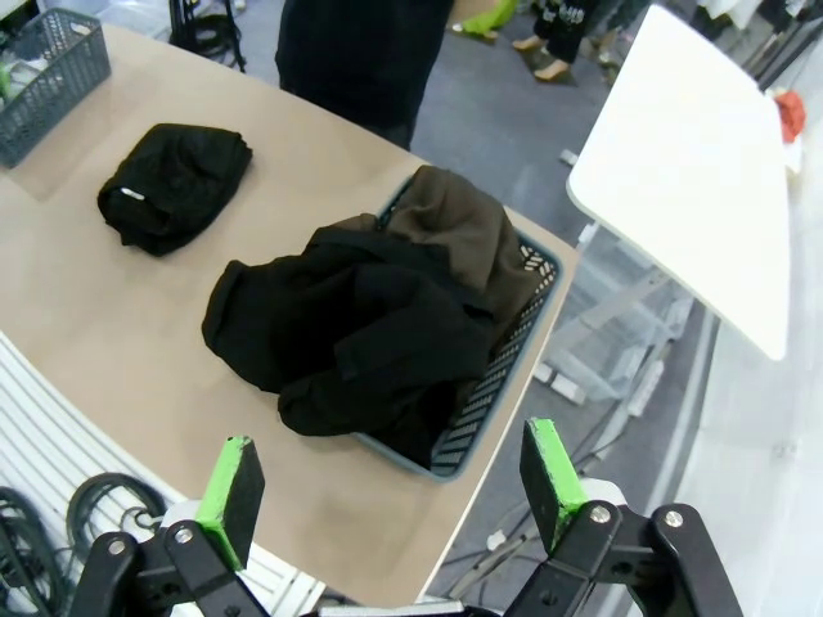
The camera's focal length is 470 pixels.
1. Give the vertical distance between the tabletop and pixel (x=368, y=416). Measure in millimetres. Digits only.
214
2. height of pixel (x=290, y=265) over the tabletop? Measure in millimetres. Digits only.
179
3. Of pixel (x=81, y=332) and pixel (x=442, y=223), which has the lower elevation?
pixel (x=81, y=332)
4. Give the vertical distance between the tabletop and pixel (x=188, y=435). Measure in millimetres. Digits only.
0
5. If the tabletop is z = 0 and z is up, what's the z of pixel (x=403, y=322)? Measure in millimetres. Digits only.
252
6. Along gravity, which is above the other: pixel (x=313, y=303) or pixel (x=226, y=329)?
pixel (x=313, y=303)
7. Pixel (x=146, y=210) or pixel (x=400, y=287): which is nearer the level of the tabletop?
pixel (x=146, y=210)
